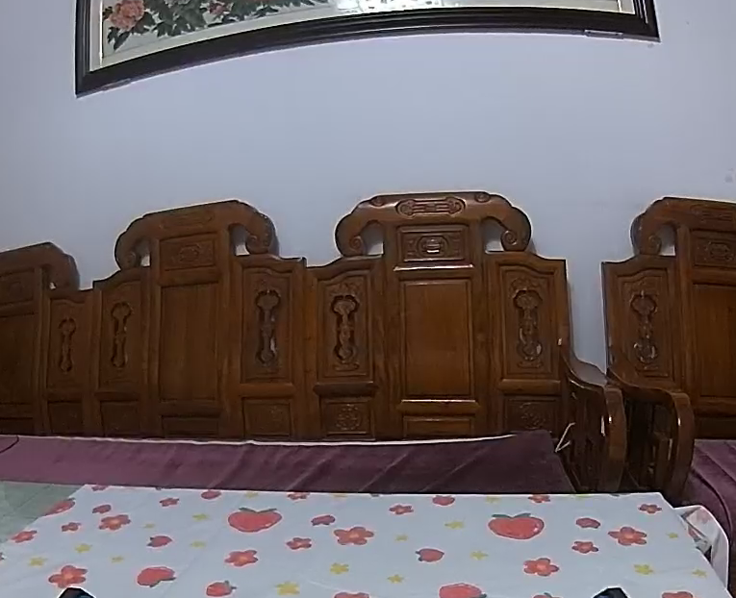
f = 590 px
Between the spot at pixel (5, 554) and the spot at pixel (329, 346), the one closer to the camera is the spot at pixel (5, 554).
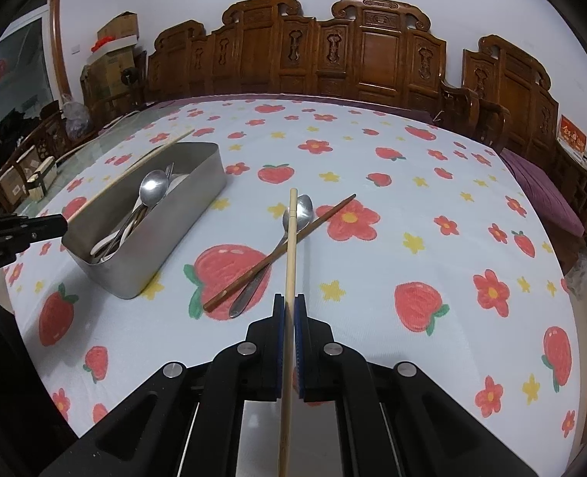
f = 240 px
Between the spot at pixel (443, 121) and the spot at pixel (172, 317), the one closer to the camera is the spot at pixel (172, 317).
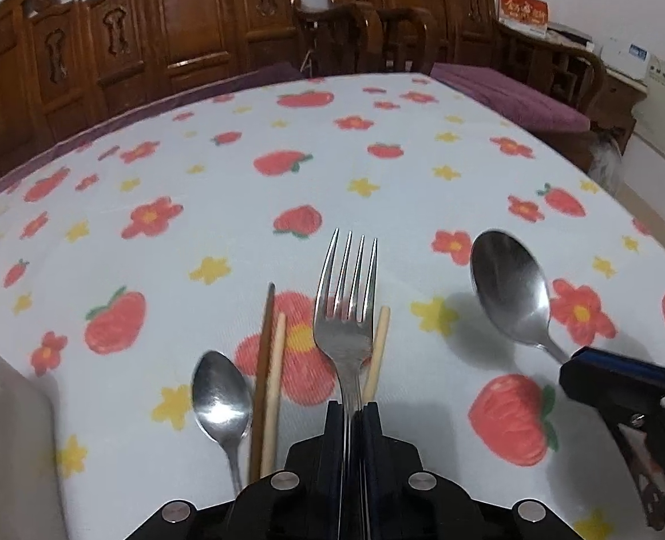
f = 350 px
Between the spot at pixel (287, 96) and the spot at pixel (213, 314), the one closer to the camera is the spot at pixel (213, 314).
